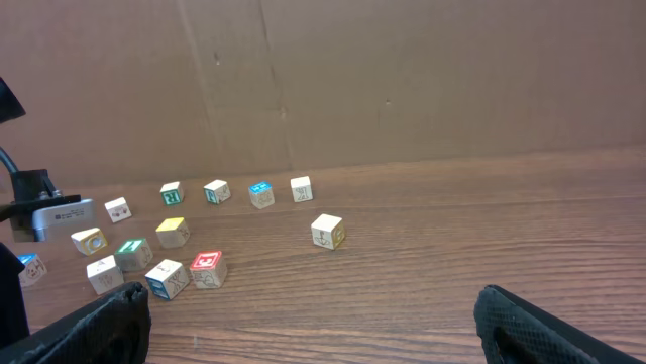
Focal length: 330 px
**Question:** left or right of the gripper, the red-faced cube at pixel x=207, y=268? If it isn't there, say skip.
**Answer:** Left.

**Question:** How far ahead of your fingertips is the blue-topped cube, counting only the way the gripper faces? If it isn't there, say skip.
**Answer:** About 0.395 m.

